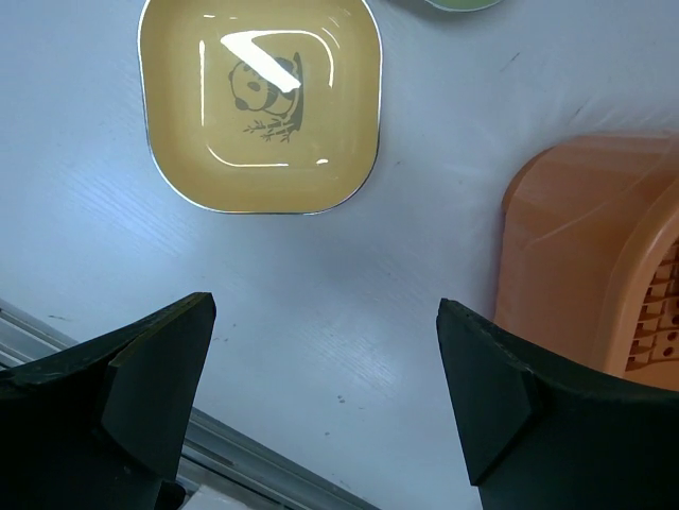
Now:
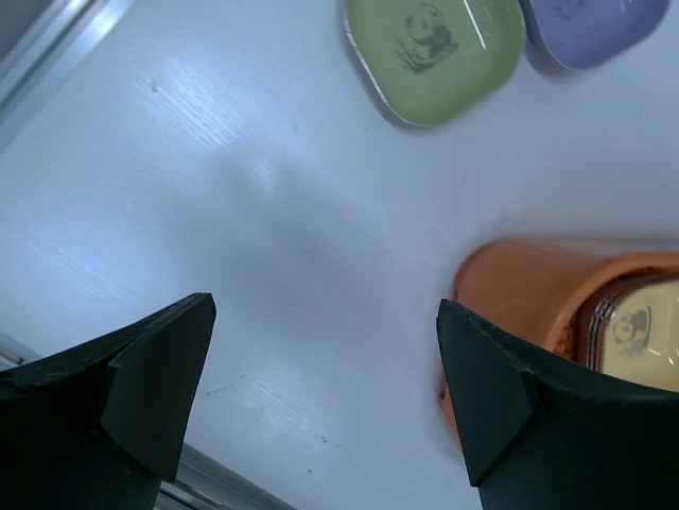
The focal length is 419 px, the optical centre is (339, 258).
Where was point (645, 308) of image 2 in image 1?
out of view
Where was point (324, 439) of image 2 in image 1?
[344, 399]
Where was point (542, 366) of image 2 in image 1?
on the gripper
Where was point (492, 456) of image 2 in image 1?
on the gripper
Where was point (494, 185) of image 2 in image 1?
[561, 57]
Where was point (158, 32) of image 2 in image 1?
out of view
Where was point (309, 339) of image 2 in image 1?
[313, 282]
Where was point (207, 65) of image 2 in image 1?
out of view
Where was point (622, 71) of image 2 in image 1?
out of view
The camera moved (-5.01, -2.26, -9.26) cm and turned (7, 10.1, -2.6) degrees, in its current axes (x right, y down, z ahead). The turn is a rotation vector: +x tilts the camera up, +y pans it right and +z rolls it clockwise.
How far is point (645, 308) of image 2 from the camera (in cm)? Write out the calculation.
In image 1: out of view, so can't triangulate
Depth ≈ 45.2 cm
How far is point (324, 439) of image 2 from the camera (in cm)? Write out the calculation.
In image 1: (344, 399)
Lens distortion: small
Without the rotation = (344, 399) rotated by (-7, -10.1, 2.6) degrees = (260, 460)
Parallax in x = 260 - 324 = -64 px
Pixels from centre = 260 - 339 = -79 px
Depth = (focal length * move right - pixels from centre * move ahead) / parallax = (419 * (-5.01) - (-79) * (-9.26)) / (-64) = (-2099.19 - 731.54) / (-64) = -2830.73 / (-64) = 44.2 cm
